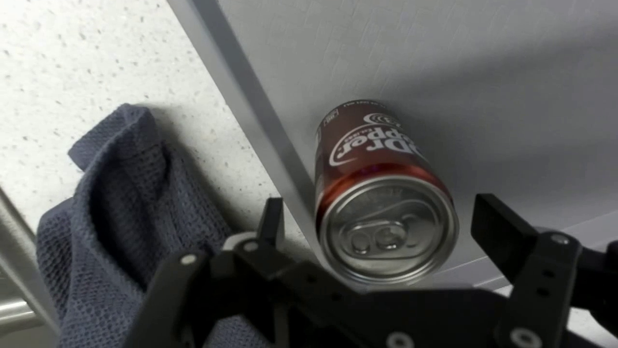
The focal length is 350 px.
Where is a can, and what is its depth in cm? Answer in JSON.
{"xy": [387, 224], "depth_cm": 14.1}
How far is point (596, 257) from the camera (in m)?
0.116
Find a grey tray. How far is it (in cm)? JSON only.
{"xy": [492, 70], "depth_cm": 21.4}
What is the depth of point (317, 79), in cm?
21.4
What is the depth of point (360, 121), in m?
0.180
